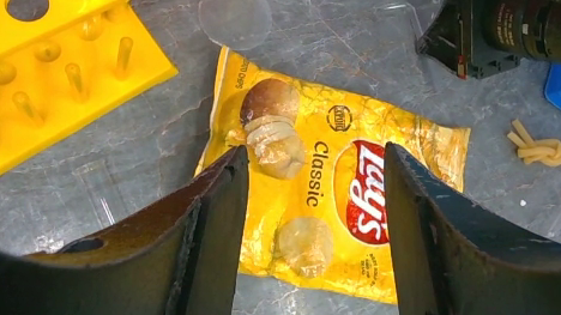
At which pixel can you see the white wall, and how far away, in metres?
no white wall in view
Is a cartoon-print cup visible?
no
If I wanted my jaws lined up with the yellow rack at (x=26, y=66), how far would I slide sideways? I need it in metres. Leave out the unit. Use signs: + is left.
0.20
